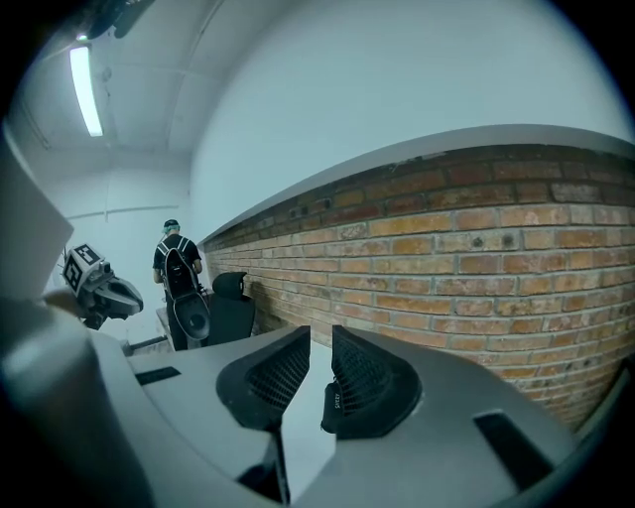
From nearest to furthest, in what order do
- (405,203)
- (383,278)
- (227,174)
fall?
(405,203)
(383,278)
(227,174)

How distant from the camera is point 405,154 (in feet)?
0.94

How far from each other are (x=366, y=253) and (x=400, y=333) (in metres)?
0.30

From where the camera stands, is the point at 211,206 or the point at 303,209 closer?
the point at 303,209

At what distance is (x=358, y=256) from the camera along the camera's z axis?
49.8 centimetres

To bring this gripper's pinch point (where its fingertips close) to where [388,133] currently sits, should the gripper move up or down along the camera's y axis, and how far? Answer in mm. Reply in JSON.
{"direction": "up", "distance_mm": 311}

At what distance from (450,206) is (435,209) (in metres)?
0.04

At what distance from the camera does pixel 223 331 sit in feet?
2.70

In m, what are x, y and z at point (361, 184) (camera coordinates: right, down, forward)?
(0.141, -0.230, 0.448)

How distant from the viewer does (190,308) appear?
1128 mm

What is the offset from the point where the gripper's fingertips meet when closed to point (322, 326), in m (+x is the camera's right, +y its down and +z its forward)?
(0.030, 0.277, 0.543)

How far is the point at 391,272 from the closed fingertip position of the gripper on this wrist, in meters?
0.40

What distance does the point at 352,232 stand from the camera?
1.634 ft

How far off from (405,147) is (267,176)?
46.9 cm

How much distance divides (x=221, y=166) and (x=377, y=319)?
1269 millimetres

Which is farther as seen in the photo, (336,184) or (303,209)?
(303,209)

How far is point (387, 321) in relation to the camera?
0.46m

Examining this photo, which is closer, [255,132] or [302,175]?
[302,175]

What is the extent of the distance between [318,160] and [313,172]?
0.120ft

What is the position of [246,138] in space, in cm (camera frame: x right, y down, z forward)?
(-35.7, -58.4, 59.7)

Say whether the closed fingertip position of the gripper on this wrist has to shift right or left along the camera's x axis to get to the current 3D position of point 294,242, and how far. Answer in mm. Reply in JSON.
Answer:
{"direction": "left", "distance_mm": 104}

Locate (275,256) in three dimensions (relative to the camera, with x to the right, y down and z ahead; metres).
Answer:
(-0.235, 0.008, 0.807)

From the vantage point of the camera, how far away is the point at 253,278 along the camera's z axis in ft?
3.36

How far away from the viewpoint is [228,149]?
0.75 m

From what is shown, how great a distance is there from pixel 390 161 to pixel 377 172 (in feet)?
0.26

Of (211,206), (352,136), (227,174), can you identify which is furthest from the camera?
(211,206)

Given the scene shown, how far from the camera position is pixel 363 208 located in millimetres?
459
